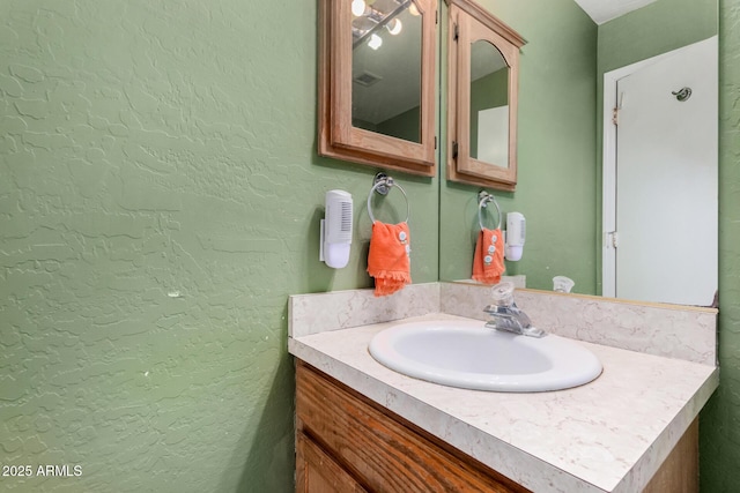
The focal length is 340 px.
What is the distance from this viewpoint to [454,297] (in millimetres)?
1159

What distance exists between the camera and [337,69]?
36.8 inches

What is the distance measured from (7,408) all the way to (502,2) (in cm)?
165

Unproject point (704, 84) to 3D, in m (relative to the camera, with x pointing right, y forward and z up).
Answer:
(0.69, 0.71, 0.33)

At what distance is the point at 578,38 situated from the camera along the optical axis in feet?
3.09

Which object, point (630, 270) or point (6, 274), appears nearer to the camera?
point (6, 274)

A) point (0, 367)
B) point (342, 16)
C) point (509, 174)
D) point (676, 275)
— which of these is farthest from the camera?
point (509, 174)

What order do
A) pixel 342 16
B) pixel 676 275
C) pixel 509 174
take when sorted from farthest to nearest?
pixel 509 174
pixel 342 16
pixel 676 275

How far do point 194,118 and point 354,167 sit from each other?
1.39ft

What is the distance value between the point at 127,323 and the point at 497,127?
1.17 meters

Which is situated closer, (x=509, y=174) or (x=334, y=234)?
(x=334, y=234)

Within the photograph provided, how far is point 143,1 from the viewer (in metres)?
0.72

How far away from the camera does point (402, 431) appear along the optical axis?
0.56 metres

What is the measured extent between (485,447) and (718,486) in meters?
0.61

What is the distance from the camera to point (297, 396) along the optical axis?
883 millimetres

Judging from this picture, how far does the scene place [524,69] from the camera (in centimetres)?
109

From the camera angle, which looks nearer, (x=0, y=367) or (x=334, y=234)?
(x=0, y=367)

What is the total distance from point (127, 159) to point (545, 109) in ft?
3.61

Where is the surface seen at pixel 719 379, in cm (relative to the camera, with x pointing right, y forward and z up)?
(67, 66, -25)

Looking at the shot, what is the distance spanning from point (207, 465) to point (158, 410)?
0.19 m

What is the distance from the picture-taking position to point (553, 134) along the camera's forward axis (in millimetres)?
1008

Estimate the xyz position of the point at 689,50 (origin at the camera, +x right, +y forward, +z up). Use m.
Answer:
(0.68, 0.73, 0.42)

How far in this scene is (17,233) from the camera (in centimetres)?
61
